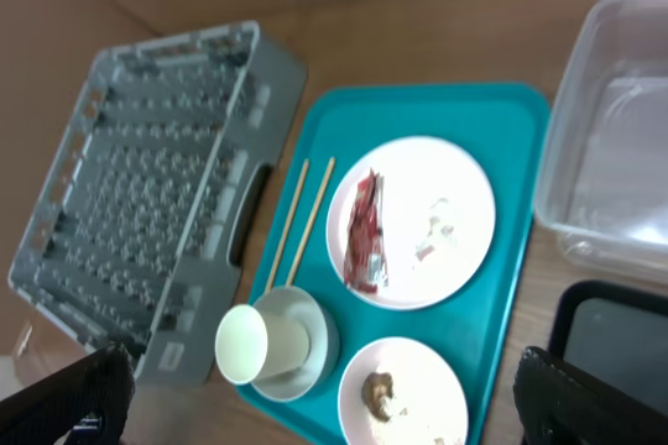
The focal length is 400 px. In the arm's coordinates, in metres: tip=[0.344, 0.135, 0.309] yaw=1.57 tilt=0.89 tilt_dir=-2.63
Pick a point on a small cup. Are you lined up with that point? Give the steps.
Small cup: pixel (260, 339)
Spot straight below the gripper: (510, 355)
Error right in the image ≈ -0.220 m
Error up in the image ≈ 0.016 m
Image right, in the arm's axes = (cos(yaw), sin(yaw)) = (cos(1.57), sin(1.57)) = (0.001, 1.000)
Image up, in the arm's axes = (-sin(yaw), cos(yaw)) = (-1.000, 0.001)
Move = error right * image right + error up * image up = -0.220 * (0.001, 1.000) + 0.016 * (-1.000, 0.001) = (-0.016, -0.220) m
New position = tip + move = (0.344, 0.135) + (-0.016, -0.220) = (0.328, -0.085) m
Distance to move = sqrt((-0.016)^2 + (-0.220)^2) = 0.221 m
Lined up (within 0.02 m)? 0.221 >= 0.02, so no
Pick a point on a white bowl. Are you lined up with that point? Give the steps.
White bowl: pixel (397, 356)
Spot straight below the gripper: (510, 355)
Error right in the image ≈ -0.102 m
Error up in the image ≈ -0.001 m
Image right, in the arm's axes = (cos(yaw), sin(yaw)) = (cos(1.57), sin(1.57)) = (0.001, 1.000)
Image up, in the arm's axes = (-sin(yaw), cos(yaw)) = (-1.000, 0.001)
Move = error right * image right + error up * image up = -0.102 * (0.001, 1.000) + (-0.001) * (-1.000, 0.001) = (0.001, -0.102) m
New position = tip + move = (0.344, 0.135) + (0.001, -0.102) = (0.345, 0.033) m
Distance to move = sqrt(0.001^2 + (-0.102)^2) = 0.102 m
Lined up (within 0.02 m)? 0.102 >= 0.02, so no
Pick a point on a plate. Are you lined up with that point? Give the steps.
Plate: pixel (437, 184)
Spot straight below the gripper: (510, 355)
Error right in the image ≈ -0.050 m
Error up in the image ≈ 0.174 m
Image right, in the arm's axes = (cos(yaw), sin(yaw)) = (cos(1.57), sin(1.57)) = (0.001, 1.000)
Image up, in the arm's axes = (-sin(yaw), cos(yaw)) = (-1.000, 0.001)
Move = error right * image right + error up * image up = -0.050 * (0.001, 1.000) + 0.174 * (-1.000, 0.001) = (-0.174, -0.050) m
New position = tip + move = (0.344, 0.135) + (-0.174, -0.050) = (0.170, 0.085) m
Distance to move = sqrt((-0.174)^2 + (-0.050)^2) = 0.181 m
Lined up (within 0.02 m)? 0.181 >= 0.02, so no
